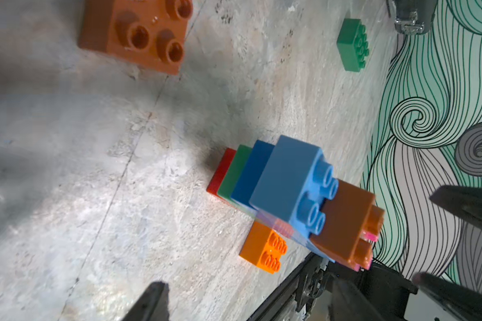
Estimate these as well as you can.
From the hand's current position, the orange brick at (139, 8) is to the left.
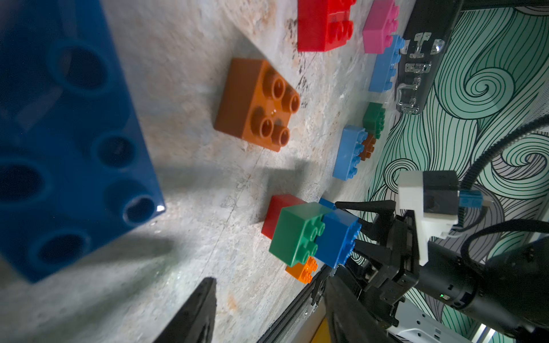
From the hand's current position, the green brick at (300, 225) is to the right.
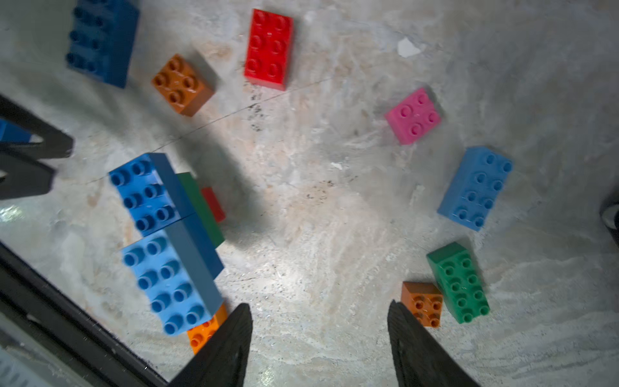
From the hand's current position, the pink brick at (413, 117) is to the right.
